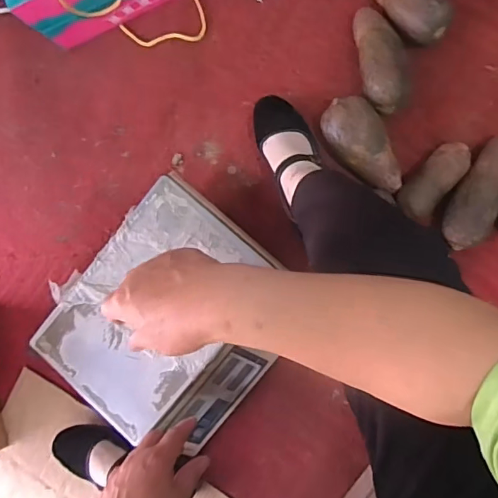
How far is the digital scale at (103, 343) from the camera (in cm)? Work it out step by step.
Edges: (248, 234), (95, 410)
True size ≈ 36.0 cm
Size in the image = √((248 - 95)² + (410 - 234)²) = 233 px
Focal length ≈ 480 px
Depth = focal length · true size / size in the image = 480 · 36.0 / 233 = 74.2 cm
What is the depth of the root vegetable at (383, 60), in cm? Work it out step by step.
Edges: (370, 7), (389, 114)
True size ≈ 16.4 cm
Size in the image = √((389 - 370)² + (114 - 7)²) = 109 px
Depth = focal length · true size / size in the image = 480 · 16.4 / 109 = 72.2 cm
